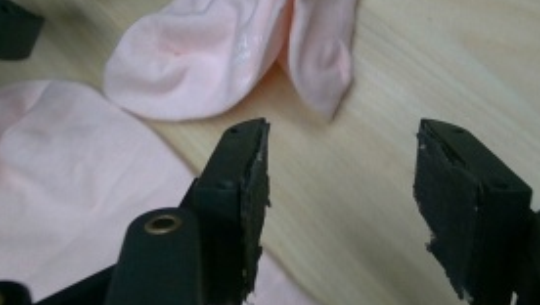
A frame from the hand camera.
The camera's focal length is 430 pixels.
What's the distance from my viewpoint to pixel (22,147)? Answer: Approx. 198 mm
How far away from the viewer does pixel (312,71) sit? Answer: Approx. 151 mm
Which one is more distant from the lens: pixel (104,12) or pixel (124,77)? Answer: Pixel (104,12)
